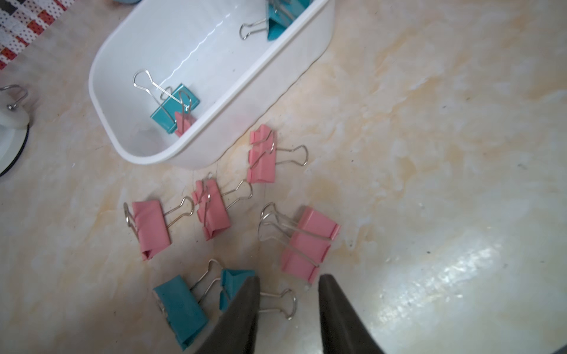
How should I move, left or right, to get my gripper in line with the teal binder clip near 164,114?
left
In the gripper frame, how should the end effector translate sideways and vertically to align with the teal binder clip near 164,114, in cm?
left: 14.0 cm, up: 4.3 cm
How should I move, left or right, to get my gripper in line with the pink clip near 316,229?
right
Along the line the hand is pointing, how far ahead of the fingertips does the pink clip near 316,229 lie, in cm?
6.1 cm
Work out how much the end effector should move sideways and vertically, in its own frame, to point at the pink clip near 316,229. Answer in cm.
right: 2.4 cm, down: 2.0 cm
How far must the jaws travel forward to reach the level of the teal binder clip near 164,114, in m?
0.170 m
